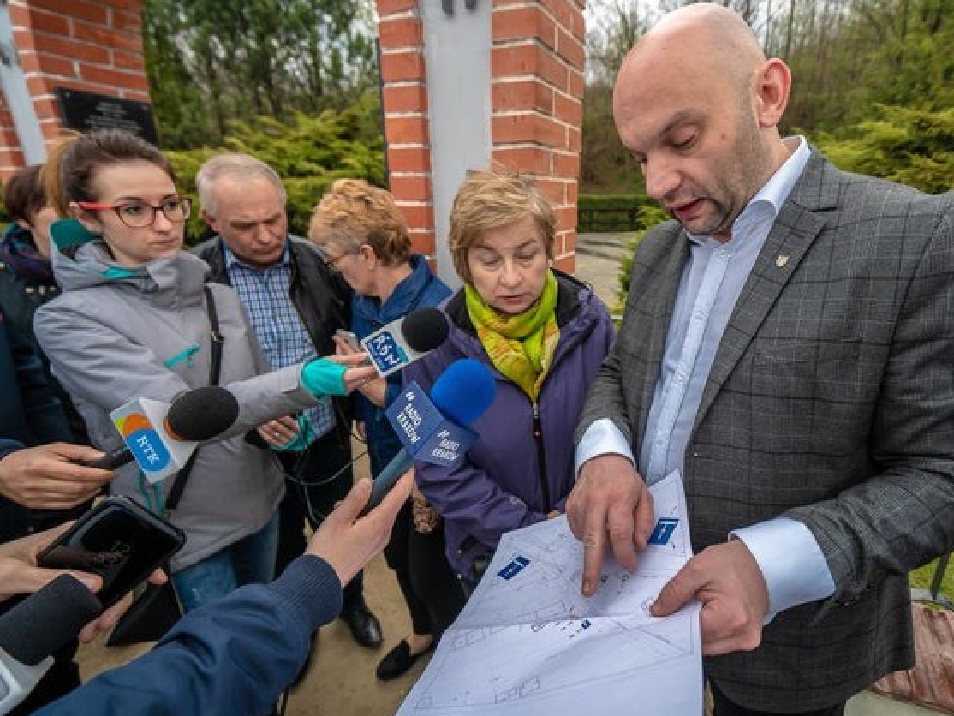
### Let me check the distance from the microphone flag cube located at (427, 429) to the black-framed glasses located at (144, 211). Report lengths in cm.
57.8

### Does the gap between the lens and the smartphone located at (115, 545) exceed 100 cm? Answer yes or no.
no

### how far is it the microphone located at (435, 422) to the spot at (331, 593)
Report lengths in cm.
18.8

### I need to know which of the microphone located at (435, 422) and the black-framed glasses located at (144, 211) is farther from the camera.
black-framed glasses

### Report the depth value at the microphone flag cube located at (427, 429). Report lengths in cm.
63.9

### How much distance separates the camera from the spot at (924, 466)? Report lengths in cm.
54.7

